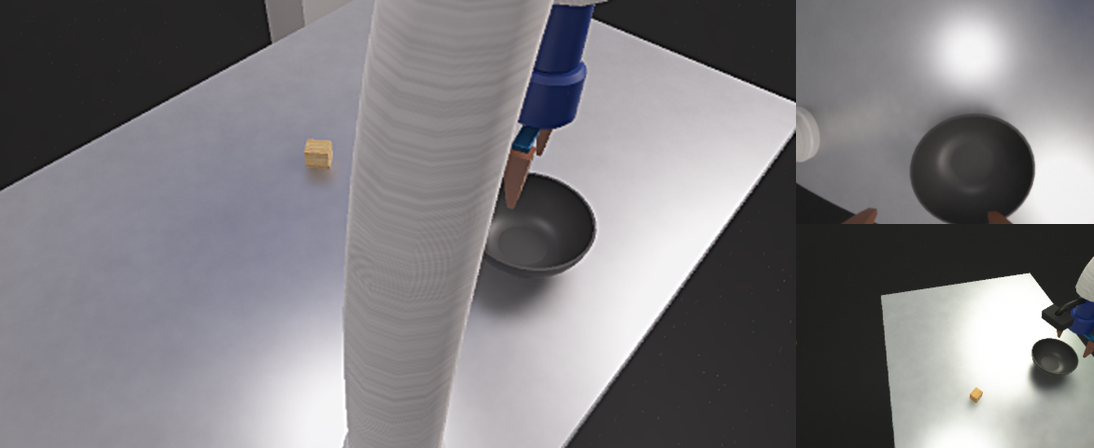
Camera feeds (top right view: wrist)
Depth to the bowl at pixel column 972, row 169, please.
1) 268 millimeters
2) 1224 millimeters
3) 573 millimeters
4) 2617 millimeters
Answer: 1
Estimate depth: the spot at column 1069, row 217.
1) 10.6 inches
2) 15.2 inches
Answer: 1
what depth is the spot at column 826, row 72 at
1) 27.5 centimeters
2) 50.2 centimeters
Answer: 1
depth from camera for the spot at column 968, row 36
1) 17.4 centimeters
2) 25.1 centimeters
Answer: 2
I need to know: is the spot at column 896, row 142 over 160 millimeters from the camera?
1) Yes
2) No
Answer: 1
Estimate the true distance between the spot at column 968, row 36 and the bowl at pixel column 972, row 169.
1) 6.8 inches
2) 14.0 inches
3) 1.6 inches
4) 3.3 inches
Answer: 1
